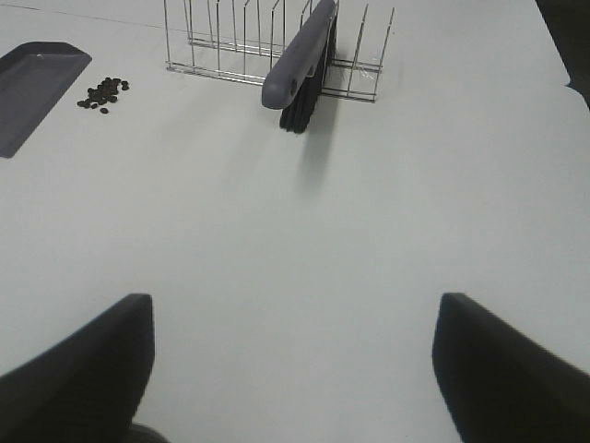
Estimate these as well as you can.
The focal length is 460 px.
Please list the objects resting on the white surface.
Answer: Wire rack, grey-and-black object, dark tray, small dark beans
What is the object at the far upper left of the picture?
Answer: A dark grey tray
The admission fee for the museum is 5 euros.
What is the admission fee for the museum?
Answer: 5 euros
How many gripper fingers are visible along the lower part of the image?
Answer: Two
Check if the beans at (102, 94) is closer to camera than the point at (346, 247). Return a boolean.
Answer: False
